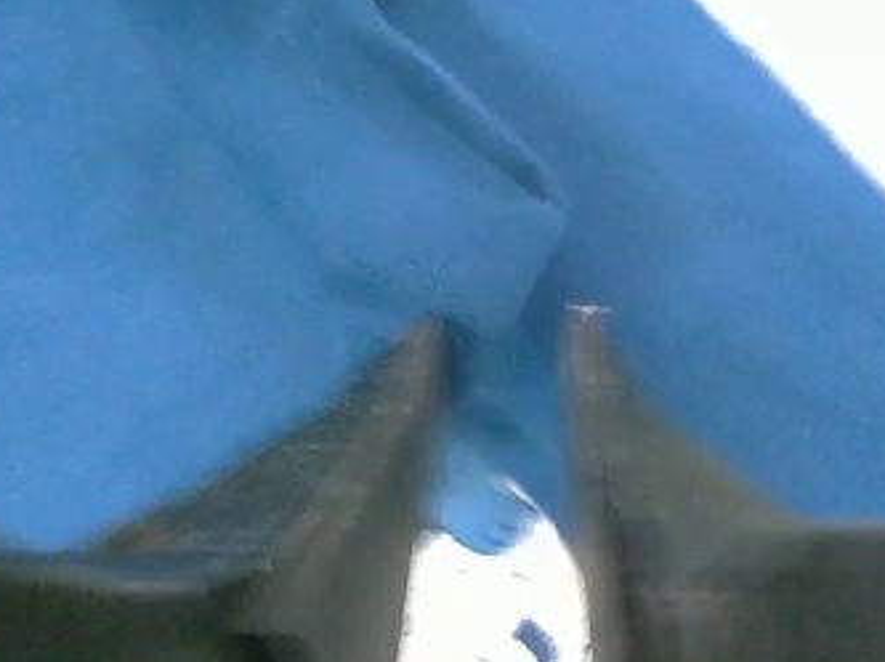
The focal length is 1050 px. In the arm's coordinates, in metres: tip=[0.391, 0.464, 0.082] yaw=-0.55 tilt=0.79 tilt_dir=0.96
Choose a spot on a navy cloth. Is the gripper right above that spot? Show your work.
Navy cloth: at (152, 38)
Going straight down, the gripper lands at: (495, 306)
Offset right in the picture ≈ -0.061 m
Offset up in the picture ≈ 0.047 m
Picture right, in the arm's axes = (cos(yaw), sin(yaw)) = (cos(-0.55), sin(-0.55)) = (0.853, -0.523)
Picture up, in the arm's axes = (-sin(yaw), cos(yaw)) = (0.523, 0.853)
Move = offset right * picture right + offset up * picture up = -0.061 * (0.853, -0.523) + 0.047 * (0.523, 0.853) = (-0.027, 0.072) m
New position = tip + move = (0.391, 0.464) + (-0.027, 0.072) = (0.364, 0.536) m
Length of the move = sqrt((-0.027)^2 + 0.072^2) = 0.077 m
Lined up (within 0.02 m)? 0.077 >= 0.02, so no
